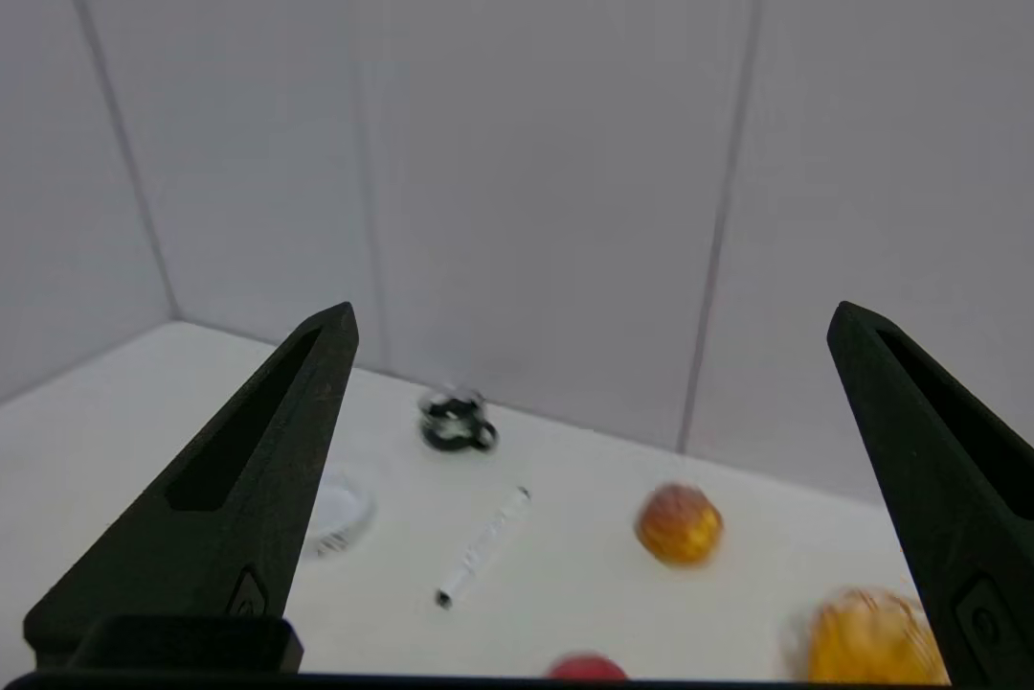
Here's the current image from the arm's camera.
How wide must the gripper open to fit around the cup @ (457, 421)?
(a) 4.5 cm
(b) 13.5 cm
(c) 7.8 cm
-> (c)
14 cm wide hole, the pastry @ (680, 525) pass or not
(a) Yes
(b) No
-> (a)
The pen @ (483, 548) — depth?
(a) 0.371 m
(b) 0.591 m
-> (b)
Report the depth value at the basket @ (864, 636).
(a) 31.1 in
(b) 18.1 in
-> (b)
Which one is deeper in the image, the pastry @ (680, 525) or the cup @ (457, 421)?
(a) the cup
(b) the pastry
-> (a)
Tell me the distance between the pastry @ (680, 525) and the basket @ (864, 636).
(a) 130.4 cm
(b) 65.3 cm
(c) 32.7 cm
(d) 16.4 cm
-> (d)
